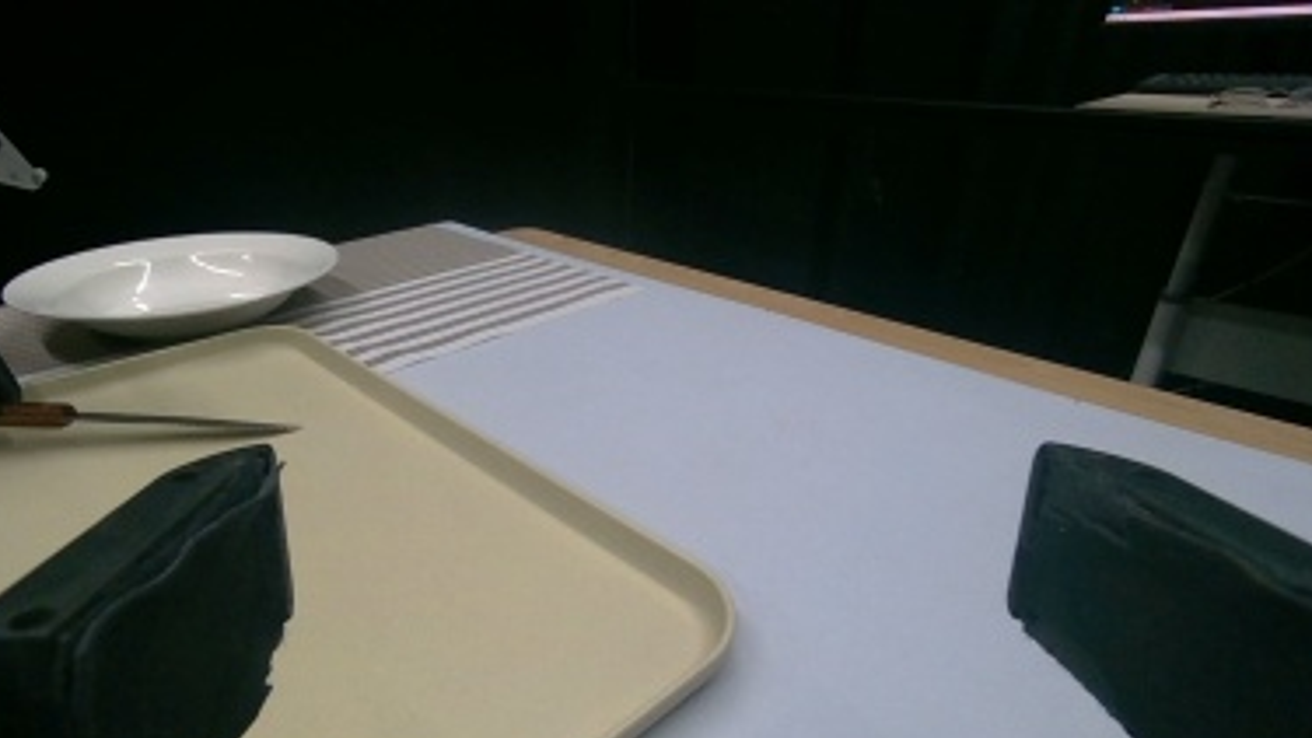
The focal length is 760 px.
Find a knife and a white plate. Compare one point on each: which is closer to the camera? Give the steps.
Knife: pixel (47, 417), depth ~ 36.3 cm
White plate: pixel (180, 288), depth ~ 57.4 cm
Depths: 36.3 < 57.4
Closer to the camera: knife
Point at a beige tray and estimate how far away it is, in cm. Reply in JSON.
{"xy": [505, 627], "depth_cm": 25.3}
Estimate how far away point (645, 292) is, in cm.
57.8
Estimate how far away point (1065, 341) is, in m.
1.62
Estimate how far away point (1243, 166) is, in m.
1.33
